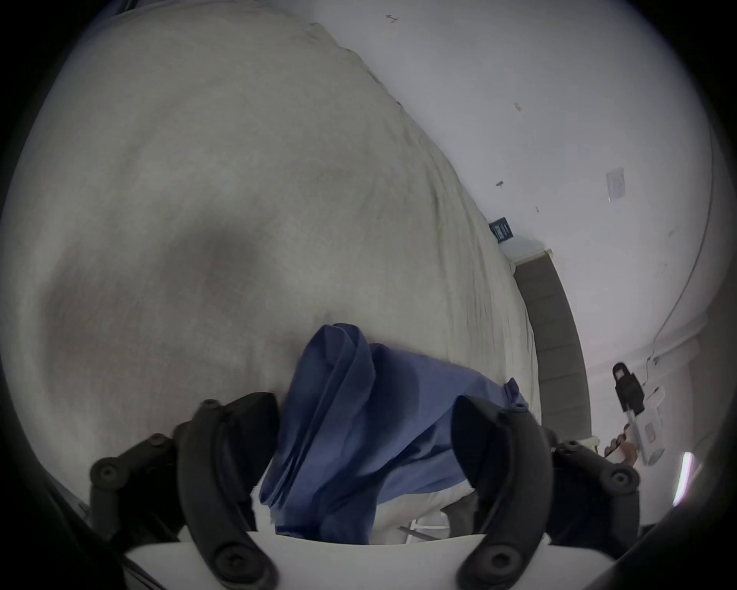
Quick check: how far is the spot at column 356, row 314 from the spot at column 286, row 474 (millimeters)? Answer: 121
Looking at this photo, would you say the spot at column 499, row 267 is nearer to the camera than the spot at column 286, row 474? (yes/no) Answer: No.
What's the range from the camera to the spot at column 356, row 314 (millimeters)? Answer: 169
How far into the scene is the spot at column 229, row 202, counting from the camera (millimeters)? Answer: 114
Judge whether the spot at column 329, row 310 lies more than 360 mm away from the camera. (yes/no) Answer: No.
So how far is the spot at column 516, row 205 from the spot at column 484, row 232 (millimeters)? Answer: 491
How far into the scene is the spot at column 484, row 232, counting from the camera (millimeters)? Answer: 811
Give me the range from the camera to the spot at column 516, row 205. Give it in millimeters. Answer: 1005
